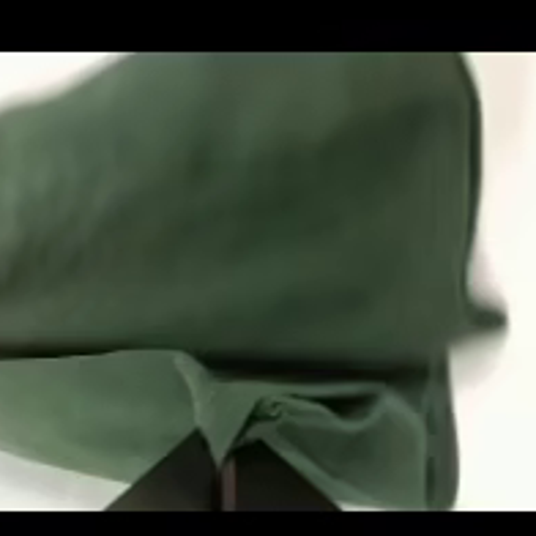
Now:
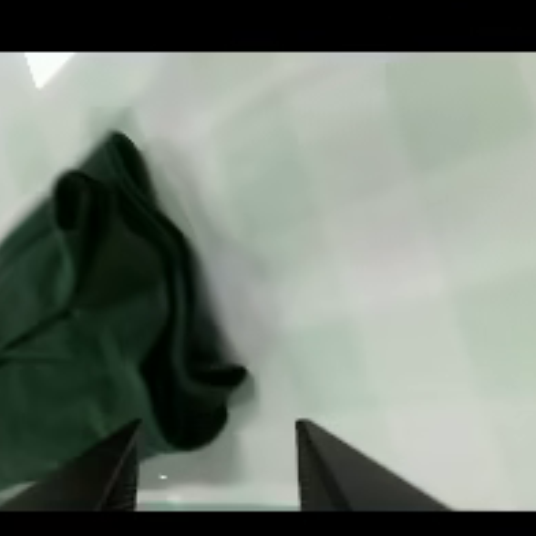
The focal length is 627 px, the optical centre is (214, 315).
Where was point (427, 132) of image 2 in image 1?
out of view
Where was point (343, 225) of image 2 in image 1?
out of view
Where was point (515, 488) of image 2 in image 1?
out of view
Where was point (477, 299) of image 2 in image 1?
out of view
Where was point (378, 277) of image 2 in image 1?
out of view
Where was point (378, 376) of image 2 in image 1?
out of view
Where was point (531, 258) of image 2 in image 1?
out of view
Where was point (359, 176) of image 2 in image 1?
out of view
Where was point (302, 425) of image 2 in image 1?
on the gripper
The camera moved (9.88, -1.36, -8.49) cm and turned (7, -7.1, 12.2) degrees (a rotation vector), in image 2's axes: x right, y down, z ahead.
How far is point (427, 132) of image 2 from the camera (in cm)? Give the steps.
Match in image 1: out of view, so can't triangulate
Depth by eye ~ 22.1 cm
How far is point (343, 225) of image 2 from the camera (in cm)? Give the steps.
Match in image 1: out of view, so can't triangulate
Depth by eye ~ 25.2 cm
